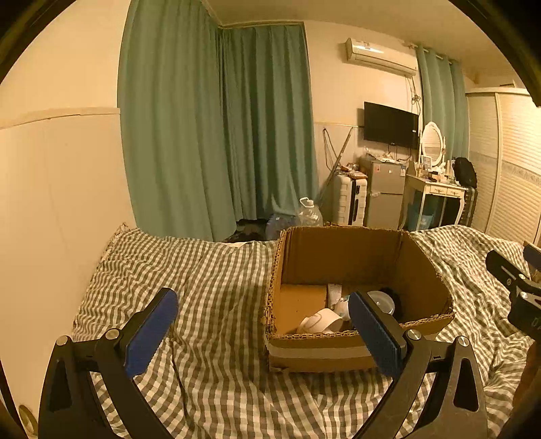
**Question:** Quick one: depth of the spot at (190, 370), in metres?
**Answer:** ~0.245 metres

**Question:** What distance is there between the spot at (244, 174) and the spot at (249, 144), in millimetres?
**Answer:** ~339 millimetres

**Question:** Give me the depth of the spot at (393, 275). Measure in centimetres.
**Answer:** ~38.2 centimetres

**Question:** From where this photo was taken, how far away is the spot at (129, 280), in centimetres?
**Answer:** ~40.4 centimetres

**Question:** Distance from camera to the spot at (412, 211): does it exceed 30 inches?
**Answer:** Yes

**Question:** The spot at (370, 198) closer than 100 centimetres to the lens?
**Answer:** No

